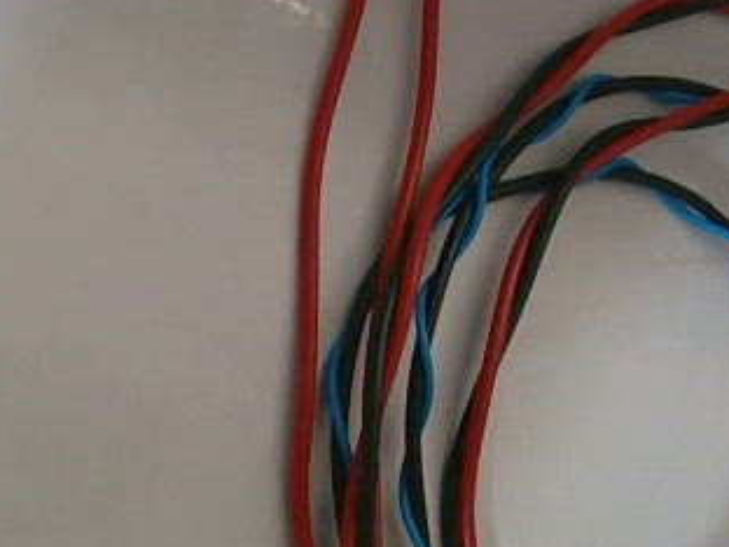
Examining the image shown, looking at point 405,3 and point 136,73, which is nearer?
point 136,73

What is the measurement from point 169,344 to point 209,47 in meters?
0.054

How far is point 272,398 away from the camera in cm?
17.1

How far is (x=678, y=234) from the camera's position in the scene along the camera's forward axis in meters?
0.225

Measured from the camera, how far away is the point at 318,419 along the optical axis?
0.575 feet

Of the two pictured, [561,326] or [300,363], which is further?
[561,326]

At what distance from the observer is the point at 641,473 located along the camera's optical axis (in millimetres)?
217

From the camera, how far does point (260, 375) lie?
17.0cm

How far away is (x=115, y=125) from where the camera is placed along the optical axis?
0.158 m

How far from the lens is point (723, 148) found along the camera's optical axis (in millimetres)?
233

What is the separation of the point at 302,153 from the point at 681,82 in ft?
0.315

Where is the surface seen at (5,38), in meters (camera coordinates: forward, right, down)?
(0.149, -0.059, -0.039)

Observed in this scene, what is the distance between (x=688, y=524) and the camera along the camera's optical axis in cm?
22.5

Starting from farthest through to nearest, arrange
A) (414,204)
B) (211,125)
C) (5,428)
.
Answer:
(414,204) > (211,125) > (5,428)

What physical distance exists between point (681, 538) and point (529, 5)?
0.416ft

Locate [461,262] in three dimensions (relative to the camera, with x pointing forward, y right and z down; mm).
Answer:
(193, 19, -2)

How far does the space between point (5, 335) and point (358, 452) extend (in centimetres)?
6.8

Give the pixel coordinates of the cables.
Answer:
(426, 494)
